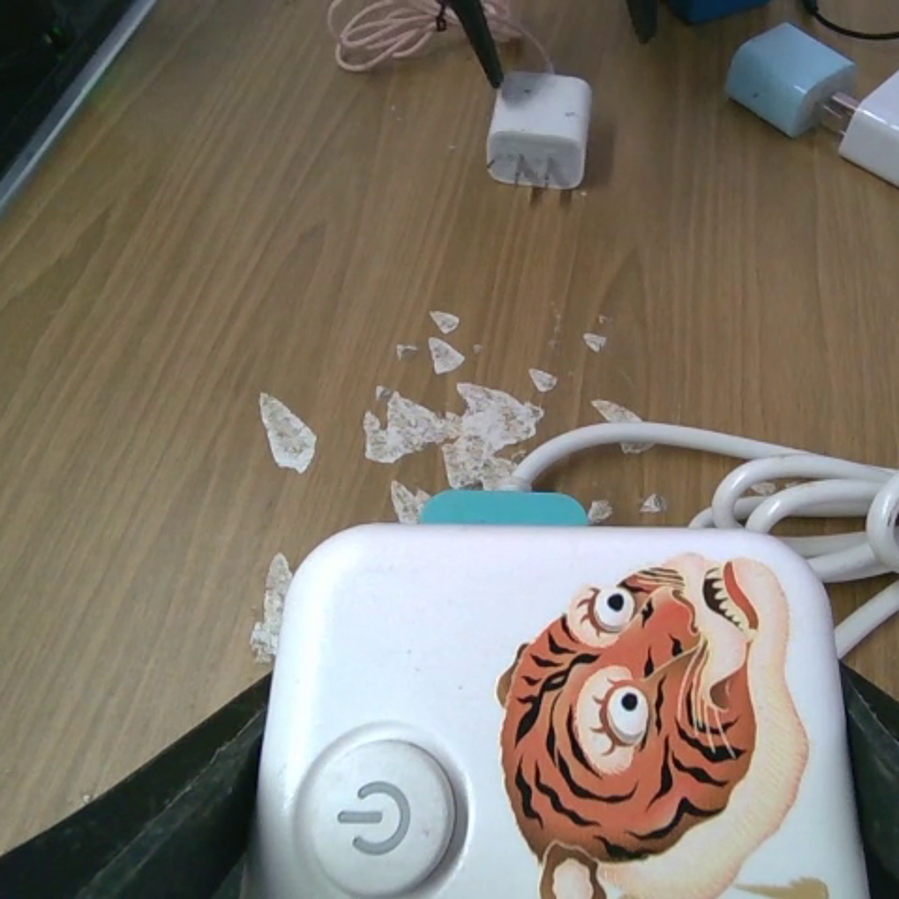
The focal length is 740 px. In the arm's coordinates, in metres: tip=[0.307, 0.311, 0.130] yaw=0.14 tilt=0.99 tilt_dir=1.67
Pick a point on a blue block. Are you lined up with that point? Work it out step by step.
Blue block: pixel (785, 73)
Spot straight below the gripper: (553, 704)
Gap right in the image ≈ 0.115 m
Gap up in the image ≈ 0.297 m
Image right, in the arm's axes = (cos(yaw), sin(yaw)) = (cos(0.14), sin(0.14)) = (0.990, 0.140)
Image up, in the arm's axes = (-sin(yaw), cos(yaw)) = (-0.140, 0.990)
Move = gap right × image right + gap up × image up = 0.115 × (0.990, 0.140) + 0.297 × (-0.140, 0.990) = (0.072, 0.310) m
Goal = tip + move = (0.307, 0.311) + (0.072, 0.310) = (0.379, 0.621) m
Distance to move = √(0.072² + 0.310²) = 0.318 m
Lined up (within 0.02 m)? 0.318 ≥ 0.02, so no
